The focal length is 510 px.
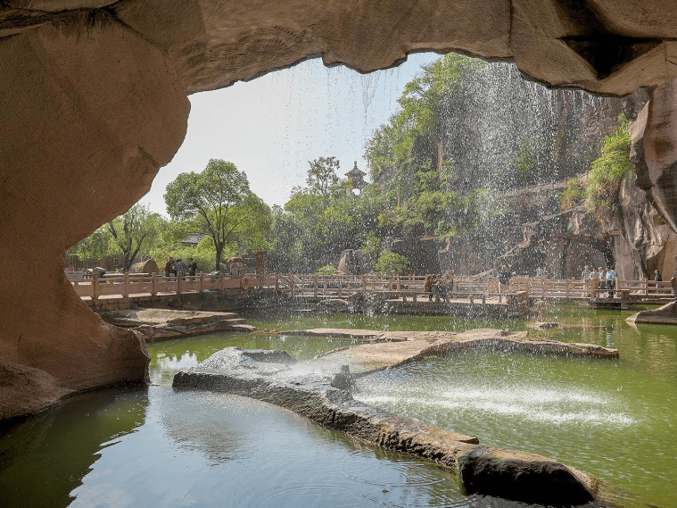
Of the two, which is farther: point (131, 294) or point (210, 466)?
point (131, 294)

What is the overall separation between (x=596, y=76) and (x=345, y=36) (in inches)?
92.6

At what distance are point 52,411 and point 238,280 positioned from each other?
1828cm

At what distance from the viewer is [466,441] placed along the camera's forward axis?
191 inches

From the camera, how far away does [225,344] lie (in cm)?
1362

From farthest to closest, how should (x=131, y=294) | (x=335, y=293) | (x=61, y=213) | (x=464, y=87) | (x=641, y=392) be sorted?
1. (x=464, y=87)
2. (x=335, y=293)
3. (x=131, y=294)
4. (x=641, y=392)
5. (x=61, y=213)

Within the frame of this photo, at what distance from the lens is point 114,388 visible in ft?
24.7

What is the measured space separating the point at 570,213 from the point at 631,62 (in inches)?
980

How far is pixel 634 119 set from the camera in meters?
15.1

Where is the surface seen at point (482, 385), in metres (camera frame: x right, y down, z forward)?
(2.32, 2.10, 8.17)

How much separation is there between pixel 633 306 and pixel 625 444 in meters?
17.2

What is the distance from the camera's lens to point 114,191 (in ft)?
20.4

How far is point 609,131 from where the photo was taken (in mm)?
28042

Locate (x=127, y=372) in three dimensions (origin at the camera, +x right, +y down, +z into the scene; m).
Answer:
(-3.26, 1.83, 7.88)

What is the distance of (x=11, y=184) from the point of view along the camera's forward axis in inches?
212

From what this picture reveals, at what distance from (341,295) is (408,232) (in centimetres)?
1161

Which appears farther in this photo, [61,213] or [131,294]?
[131,294]

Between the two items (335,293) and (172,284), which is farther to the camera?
(335,293)

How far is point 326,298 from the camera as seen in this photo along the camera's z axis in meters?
24.2

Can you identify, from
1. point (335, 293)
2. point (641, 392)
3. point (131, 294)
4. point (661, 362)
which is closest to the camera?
point (641, 392)

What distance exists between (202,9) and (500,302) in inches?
684

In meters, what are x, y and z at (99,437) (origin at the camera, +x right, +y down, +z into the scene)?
(-2.59, 1.99, 5.54)

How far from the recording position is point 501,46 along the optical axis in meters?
4.92
